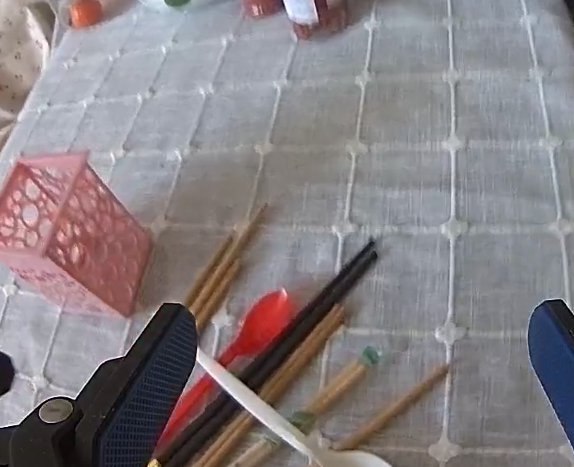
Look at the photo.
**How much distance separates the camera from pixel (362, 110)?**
The z-distance from the camera to pixel (362, 110) is 14.7 inches.

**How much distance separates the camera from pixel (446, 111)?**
The z-distance from the camera to pixel (446, 111) is 13.7 inches.

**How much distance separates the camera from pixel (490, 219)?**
The z-distance from the camera to pixel (490, 219) is 11.7 inches.

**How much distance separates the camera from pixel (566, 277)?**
The z-distance from the camera to pixel (566, 277) is 10.3 inches.

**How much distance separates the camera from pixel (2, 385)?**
The z-distance from the camera to pixel (2, 385) is 6.6 inches.

